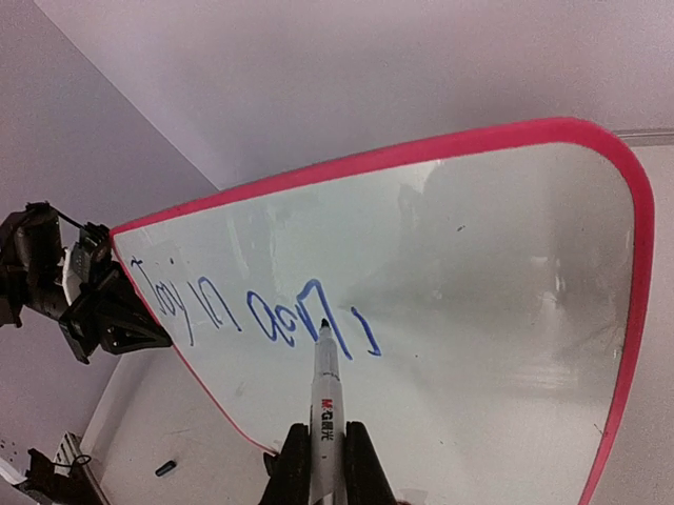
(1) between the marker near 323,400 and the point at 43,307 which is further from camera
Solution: the point at 43,307
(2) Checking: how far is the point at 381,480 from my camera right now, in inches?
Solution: 2.6 inches
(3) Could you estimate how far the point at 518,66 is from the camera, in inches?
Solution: 15.3 inches
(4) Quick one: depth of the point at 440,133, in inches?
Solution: 21.2 inches
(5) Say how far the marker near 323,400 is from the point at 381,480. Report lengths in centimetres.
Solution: 3.5 centimetres
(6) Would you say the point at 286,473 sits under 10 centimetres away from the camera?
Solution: yes
